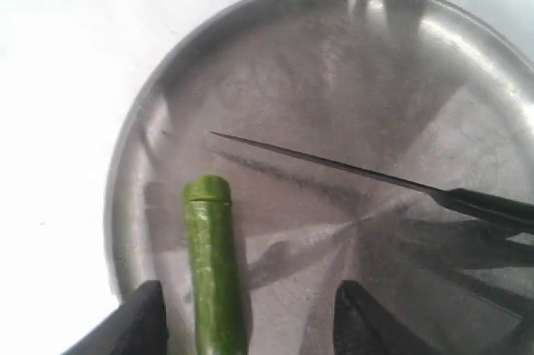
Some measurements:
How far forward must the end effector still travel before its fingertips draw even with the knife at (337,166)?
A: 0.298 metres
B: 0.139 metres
B: 0.139 metres
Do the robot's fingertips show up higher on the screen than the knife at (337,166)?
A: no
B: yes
A: no
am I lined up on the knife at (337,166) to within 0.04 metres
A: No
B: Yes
A: No
